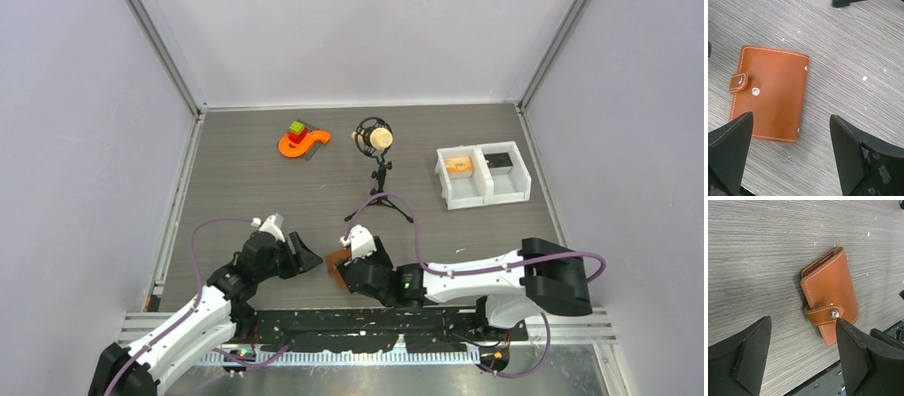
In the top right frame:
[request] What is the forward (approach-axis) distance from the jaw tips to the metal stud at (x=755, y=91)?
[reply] Roughly 0.049 meters
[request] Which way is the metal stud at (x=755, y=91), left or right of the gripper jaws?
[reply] Left
